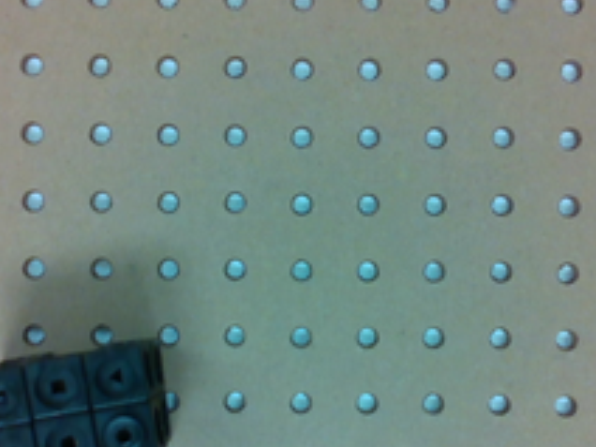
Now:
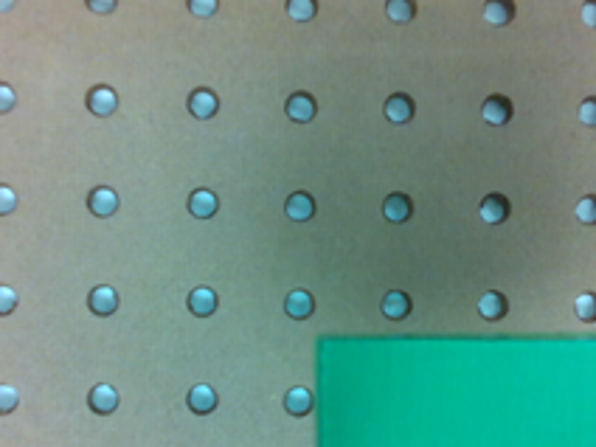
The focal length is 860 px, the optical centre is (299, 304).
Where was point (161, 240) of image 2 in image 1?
out of view
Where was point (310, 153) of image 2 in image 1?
out of view
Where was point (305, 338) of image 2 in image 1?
out of view
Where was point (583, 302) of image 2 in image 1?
out of view
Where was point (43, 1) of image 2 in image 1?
[395, 407]
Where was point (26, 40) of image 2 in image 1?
[383, 432]
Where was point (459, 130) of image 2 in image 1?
out of view
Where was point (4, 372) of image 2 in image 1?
out of view
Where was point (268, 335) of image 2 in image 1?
out of view
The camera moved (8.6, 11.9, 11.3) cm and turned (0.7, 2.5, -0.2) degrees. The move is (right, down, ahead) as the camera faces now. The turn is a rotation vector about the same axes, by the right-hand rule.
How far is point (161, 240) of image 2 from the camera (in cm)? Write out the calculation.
Same point in image 1: out of view, so can't triangulate
Estimated depth ≈ 22.0 cm
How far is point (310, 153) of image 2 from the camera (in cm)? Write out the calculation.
Same point in image 1: out of view, so can't triangulate
Estimated depth ≈ 22.2 cm
